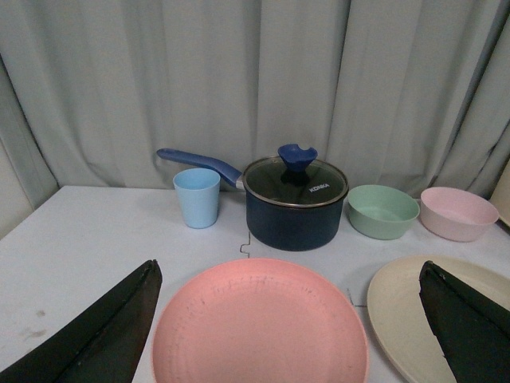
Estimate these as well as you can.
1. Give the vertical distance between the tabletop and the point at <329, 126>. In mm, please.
156 millimeters.
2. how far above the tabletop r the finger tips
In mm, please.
267 millimeters.
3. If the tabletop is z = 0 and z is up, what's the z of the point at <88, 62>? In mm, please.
253 millimeters.
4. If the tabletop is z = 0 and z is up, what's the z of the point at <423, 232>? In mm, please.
0 millimeters.
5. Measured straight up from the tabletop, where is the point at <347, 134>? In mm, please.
143 millimeters.
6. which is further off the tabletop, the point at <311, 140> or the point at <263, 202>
The point at <311, 140>.
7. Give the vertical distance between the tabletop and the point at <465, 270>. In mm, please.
22 millimeters.
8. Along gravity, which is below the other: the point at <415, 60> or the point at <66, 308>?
The point at <66, 308>.
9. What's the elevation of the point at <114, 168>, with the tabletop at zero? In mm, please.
54 millimeters.
